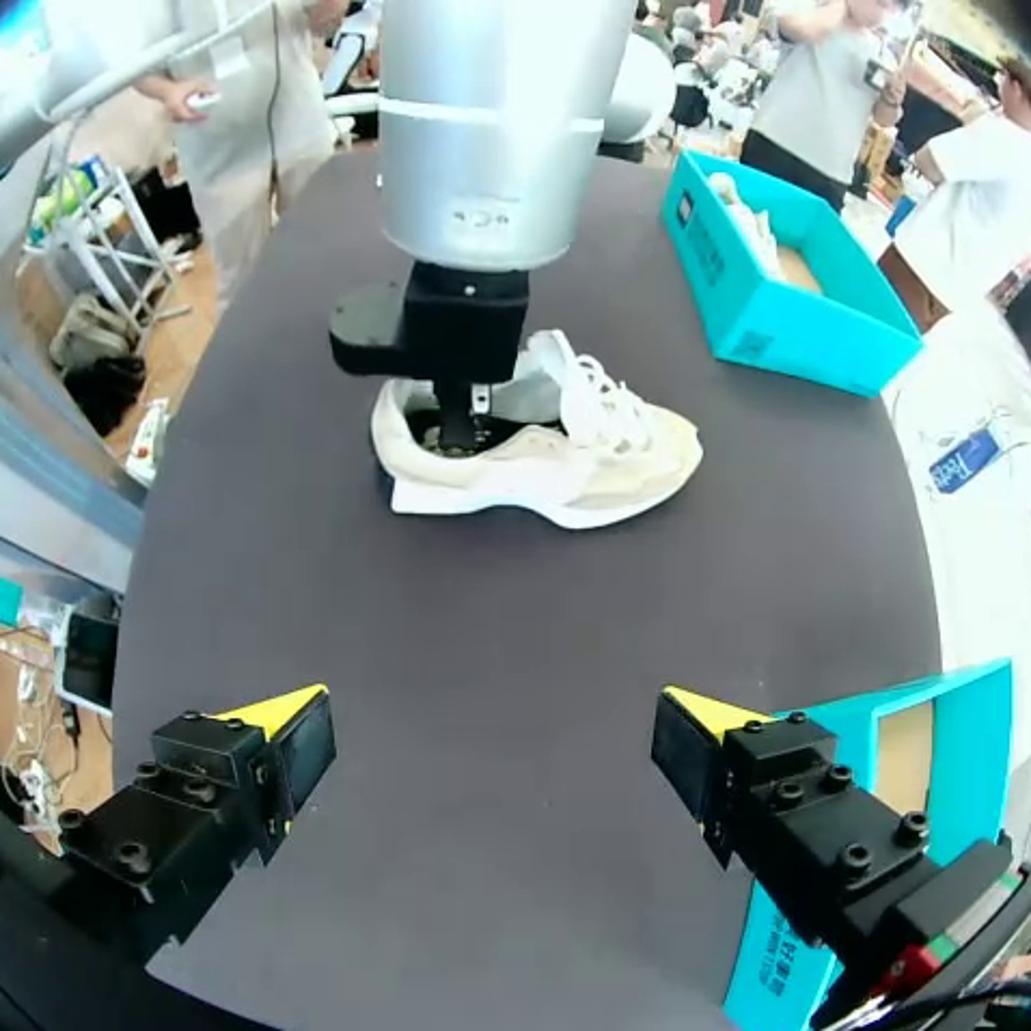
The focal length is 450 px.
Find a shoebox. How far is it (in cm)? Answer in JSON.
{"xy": [846, 335], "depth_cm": 39.1}
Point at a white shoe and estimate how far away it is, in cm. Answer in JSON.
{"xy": [622, 458], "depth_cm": 34.6}
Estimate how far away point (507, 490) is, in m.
0.354
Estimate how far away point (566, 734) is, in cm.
34.0
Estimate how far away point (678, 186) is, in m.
0.513
